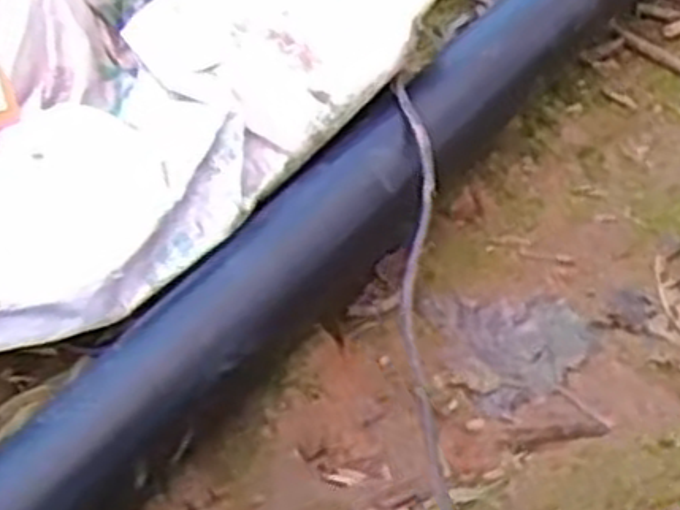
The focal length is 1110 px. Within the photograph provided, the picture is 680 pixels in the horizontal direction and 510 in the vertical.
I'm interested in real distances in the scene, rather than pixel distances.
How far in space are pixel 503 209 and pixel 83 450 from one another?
0.42 metres

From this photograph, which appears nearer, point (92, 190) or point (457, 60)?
point (92, 190)

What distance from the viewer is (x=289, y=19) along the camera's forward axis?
3.017ft

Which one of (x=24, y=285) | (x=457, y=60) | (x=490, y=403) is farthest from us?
(x=457, y=60)

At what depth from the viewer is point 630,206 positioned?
3.146 feet

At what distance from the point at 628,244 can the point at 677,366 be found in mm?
124

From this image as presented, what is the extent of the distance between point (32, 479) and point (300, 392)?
0.20 metres

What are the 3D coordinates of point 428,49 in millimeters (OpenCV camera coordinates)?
(93, -215, 1148)

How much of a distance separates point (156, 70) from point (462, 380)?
34.8 cm

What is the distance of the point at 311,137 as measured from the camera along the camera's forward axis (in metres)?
0.87

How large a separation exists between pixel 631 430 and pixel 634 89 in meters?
0.41

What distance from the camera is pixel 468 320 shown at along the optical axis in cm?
91.0

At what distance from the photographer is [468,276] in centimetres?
93.3

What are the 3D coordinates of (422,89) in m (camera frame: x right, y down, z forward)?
(0.071, -0.142, 0.940)

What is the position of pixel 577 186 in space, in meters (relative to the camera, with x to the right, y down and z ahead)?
(0.212, -0.062, 0.979)

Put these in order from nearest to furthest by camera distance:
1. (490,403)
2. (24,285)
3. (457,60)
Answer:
(24,285)
(490,403)
(457,60)

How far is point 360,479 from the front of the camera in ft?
2.65

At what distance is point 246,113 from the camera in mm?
857

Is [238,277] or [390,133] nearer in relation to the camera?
[238,277]

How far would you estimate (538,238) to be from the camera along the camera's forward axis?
95.0cm

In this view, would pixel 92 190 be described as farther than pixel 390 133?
No

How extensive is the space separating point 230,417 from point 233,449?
0.02 meters

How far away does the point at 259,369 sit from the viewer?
2.690 feet
